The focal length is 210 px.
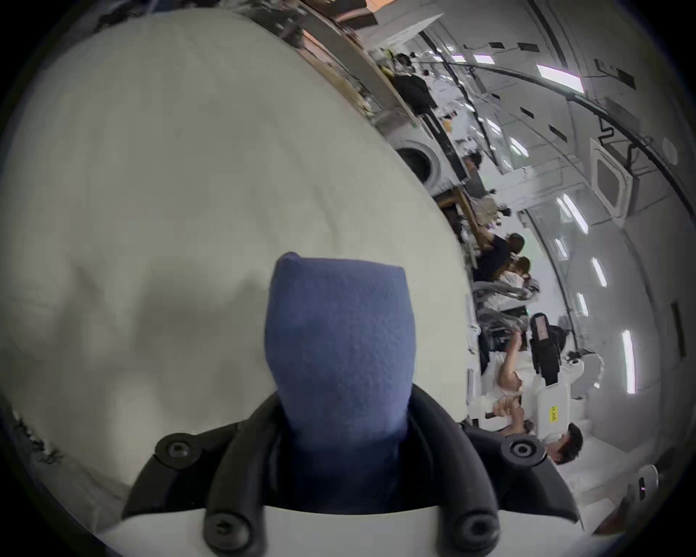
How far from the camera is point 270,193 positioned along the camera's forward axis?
0.801 feet

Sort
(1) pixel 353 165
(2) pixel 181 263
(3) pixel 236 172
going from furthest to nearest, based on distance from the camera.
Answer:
(1) pixel 353 165 → (3) pixel 236 172 → (2) pixel 181 263

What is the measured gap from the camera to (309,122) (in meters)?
0.346

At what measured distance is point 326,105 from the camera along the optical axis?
17.03 inches

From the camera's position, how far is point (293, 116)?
1.039 ft

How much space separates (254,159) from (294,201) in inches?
3.36

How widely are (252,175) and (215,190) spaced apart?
0.195 feet

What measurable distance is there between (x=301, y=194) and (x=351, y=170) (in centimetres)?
18.0

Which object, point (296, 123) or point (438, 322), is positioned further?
point (438, 322)

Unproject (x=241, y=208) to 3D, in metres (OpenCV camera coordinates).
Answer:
(-0.124, -0.082, 0.210)

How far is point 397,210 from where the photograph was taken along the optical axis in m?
0.528

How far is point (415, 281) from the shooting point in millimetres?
478

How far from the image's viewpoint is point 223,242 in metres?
0.188

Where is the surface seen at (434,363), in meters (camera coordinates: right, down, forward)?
(0.208, 0.203, 0.444)

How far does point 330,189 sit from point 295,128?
146mm

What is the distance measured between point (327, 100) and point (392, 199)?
36.1cm

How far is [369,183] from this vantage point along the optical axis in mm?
450

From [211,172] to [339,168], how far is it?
25.5 centimetres

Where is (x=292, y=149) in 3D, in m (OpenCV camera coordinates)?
(-0.093, -0.215, 0.292)

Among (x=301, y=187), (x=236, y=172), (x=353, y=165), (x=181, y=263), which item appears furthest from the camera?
(x=353, y=165)

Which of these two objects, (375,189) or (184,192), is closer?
(184,192)

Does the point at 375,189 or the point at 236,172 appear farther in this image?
the point at 375,189

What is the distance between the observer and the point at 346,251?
1.056 feet
